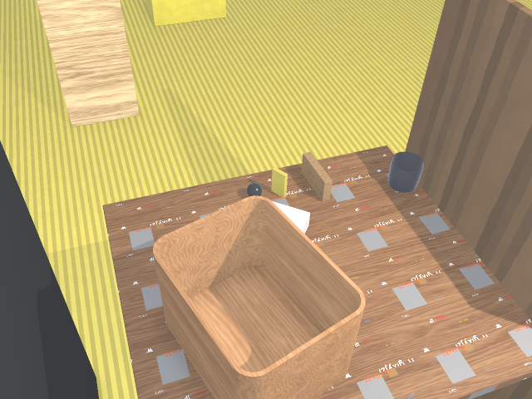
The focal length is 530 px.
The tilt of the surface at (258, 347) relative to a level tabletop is 0 degrees.
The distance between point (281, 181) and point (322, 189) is 10.3 centimetres.
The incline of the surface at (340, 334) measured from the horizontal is 90 degrees.
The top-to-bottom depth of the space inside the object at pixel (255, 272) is 20.4 centimetres.
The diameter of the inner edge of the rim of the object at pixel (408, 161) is 7.8 centimetres.
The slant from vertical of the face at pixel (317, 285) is 0 degrees.
